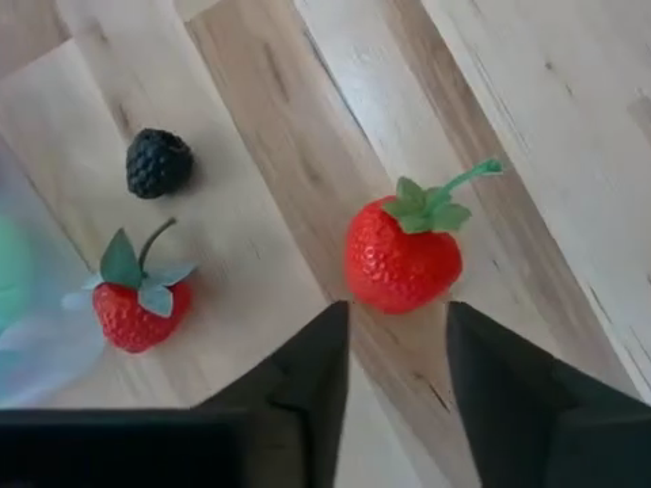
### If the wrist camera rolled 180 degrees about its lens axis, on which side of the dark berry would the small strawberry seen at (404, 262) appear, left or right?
Left

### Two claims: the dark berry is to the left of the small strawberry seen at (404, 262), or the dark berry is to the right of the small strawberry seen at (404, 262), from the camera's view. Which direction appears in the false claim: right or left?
Right

